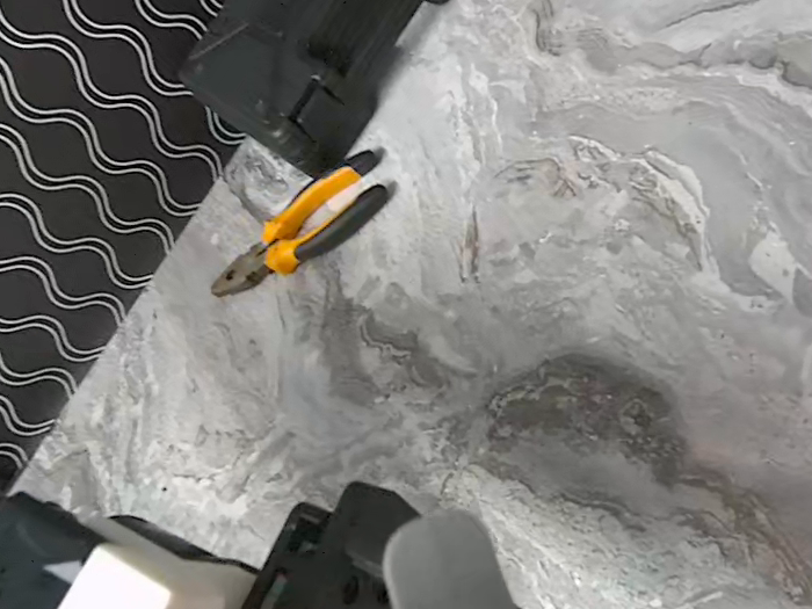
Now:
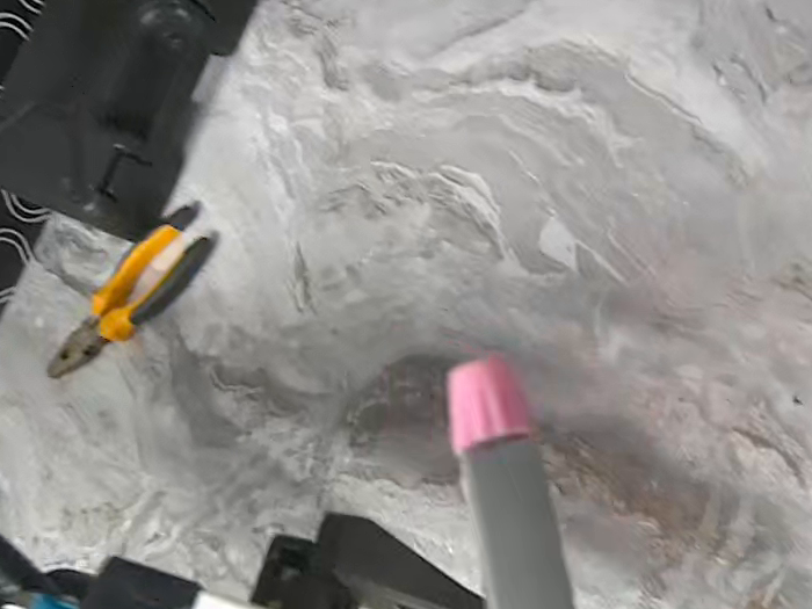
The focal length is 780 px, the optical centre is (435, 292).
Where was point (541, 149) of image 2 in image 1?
[773, 151]
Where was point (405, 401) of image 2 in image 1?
[557, 403]
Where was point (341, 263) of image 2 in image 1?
[517, 239]
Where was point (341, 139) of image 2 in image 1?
[542, 107]
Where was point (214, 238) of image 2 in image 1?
[391, 188]
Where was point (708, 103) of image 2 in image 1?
out of view
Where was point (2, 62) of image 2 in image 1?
out of view
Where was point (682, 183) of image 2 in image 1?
out of view
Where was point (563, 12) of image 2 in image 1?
out of view
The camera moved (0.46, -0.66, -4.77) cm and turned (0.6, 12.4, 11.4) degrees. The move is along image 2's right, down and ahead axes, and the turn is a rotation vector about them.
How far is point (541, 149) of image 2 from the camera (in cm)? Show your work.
In image 1: (773, 151)
Lens distortion: small, but non-square pixels can throw off triangulation
Depth ≈ 50.2 cm
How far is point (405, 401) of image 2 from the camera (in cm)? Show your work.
In image 1: (557, 403)
Lens distortion: small, but non-square pixels can throw off triangulation
Depth ≈ 48.9 cm
